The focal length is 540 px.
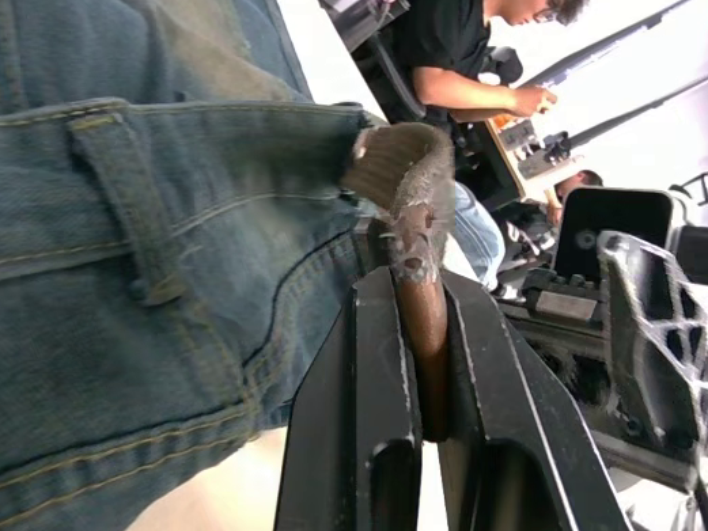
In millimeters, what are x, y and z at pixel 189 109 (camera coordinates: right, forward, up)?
(-60, 196, 58)

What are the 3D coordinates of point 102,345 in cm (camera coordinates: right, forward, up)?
(-6.5, 14.1, -2.1)

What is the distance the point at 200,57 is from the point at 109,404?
0.665 ft

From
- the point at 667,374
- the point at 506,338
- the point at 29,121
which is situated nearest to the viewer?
the point at 506,338

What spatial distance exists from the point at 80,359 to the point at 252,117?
0.120 m

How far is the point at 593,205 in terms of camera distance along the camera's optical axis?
0.204 meters

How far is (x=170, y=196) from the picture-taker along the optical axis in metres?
0.186

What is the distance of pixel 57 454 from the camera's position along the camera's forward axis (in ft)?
0.403

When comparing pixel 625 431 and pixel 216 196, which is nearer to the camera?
pixel 625 431

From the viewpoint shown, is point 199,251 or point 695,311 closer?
point 695,311

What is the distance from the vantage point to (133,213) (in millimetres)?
158

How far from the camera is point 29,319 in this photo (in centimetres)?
12.9

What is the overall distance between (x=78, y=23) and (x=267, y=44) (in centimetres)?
20.8

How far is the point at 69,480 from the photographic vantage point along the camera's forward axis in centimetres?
12.3

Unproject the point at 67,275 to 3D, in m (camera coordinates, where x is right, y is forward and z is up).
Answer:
(-0.074, 0.140, -0.002)

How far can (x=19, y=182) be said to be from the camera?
14.1cm

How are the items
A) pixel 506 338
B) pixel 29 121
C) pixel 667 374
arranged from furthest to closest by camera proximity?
pixel 29 121, pixel 667 374, pixel 506 338

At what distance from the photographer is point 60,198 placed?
0.480ft

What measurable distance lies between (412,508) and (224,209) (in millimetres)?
170

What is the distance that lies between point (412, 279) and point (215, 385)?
4.23 inches

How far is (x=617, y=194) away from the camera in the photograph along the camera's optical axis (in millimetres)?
199

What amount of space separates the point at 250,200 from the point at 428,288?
170 mm

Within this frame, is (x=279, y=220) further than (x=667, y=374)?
Yes
